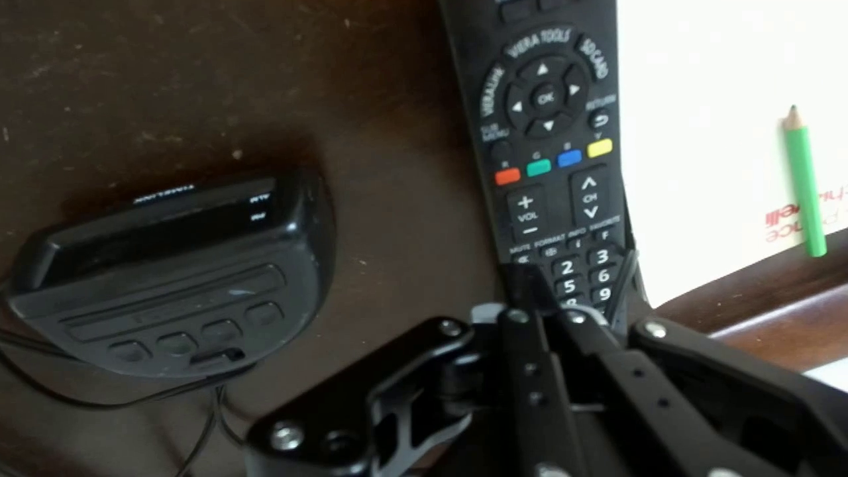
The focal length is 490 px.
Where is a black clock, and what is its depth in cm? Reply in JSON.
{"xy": [179, 271], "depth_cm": 14.7}
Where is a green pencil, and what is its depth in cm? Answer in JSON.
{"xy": [806, 188], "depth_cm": 20.0}
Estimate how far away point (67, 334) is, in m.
0.153
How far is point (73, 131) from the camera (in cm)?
16.0
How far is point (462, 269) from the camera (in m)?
0.218
